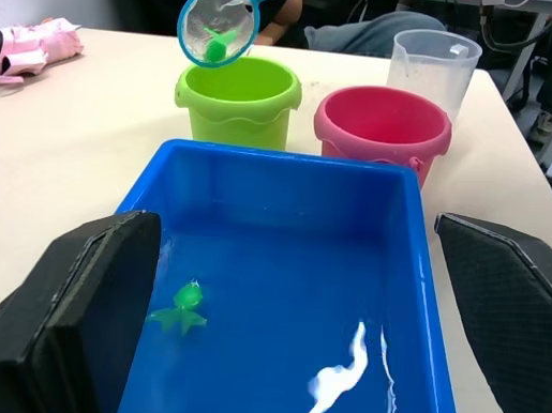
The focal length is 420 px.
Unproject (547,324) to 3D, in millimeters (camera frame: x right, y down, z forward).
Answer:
(40, 18, 61)

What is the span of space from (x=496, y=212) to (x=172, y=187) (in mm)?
295

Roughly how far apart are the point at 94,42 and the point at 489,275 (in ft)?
2.505

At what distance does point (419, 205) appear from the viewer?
259 millimetres

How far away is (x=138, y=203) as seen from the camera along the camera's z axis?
0.254 metres

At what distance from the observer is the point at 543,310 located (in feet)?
0.202

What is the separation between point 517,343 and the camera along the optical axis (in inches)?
2.67

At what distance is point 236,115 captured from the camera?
332mm

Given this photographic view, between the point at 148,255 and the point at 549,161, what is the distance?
1458 millimetres

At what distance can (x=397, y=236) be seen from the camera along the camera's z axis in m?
0.266

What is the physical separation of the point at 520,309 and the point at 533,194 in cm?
40.8

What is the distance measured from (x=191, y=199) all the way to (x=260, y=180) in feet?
0.183

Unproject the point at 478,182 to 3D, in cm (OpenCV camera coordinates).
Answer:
(20.7, -2.5, 42.2)

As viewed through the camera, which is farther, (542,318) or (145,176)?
(145,176)

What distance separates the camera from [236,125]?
13.29 inches

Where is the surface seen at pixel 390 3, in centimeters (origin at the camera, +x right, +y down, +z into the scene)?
(30.3, -53.8, 108.8)

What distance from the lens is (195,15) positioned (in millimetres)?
350

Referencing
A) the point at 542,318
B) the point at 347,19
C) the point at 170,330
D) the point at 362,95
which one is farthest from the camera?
the point at 347,19

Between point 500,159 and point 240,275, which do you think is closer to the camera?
point 240,275

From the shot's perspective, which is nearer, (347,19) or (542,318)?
(542,318)

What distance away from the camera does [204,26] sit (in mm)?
356

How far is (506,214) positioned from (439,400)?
10.76 inches

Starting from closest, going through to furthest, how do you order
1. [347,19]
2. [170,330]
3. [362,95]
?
[170,330]
[362,95]
[347,19]
